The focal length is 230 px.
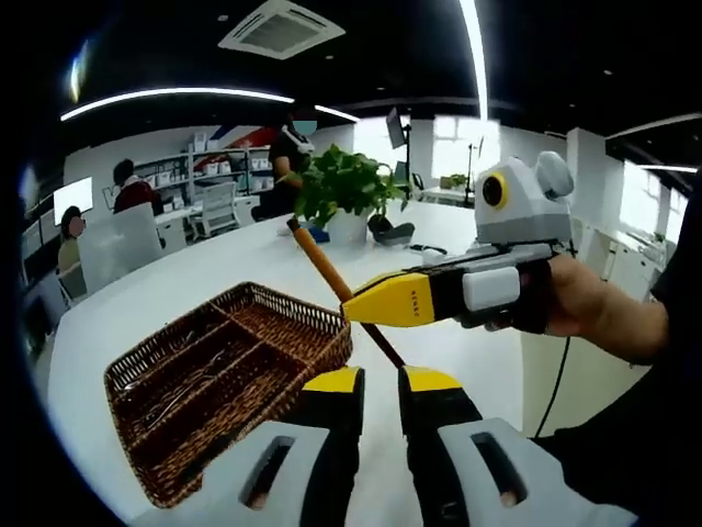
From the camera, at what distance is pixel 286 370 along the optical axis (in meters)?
0.260

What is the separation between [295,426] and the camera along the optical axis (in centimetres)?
6.2

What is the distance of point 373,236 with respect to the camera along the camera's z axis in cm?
75.0

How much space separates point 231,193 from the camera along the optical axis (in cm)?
215.2

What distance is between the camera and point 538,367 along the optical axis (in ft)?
3.443

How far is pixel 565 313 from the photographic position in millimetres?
138

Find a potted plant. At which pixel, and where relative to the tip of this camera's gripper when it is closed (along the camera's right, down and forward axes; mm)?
(346, 192), offset (-72, -263, 484)

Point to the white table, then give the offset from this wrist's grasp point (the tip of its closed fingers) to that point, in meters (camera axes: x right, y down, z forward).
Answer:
(176, 279), offset (-0.587, -0.024, 0.381)

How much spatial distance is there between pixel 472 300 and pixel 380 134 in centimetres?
571.4

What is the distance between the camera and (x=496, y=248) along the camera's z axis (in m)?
0.164

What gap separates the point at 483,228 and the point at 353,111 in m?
5.734

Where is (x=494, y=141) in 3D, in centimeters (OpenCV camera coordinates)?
(259.1, -277.7, 393.2)

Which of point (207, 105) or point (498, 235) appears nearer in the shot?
point (498, 235)

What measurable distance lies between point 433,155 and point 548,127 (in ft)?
9.228

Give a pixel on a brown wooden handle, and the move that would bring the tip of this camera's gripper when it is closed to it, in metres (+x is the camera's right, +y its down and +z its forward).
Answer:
[329,272], offset (-0.024, -0.049, 0.013)

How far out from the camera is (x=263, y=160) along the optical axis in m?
4.351

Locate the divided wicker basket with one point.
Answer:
(143, 368)

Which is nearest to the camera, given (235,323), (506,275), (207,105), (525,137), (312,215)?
(506,275)

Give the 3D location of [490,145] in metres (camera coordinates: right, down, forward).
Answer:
(2.517, -2.679, 3.996)

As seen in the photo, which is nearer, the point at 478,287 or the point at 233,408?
the point at 478,287

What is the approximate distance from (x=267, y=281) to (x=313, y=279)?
11.6 cm
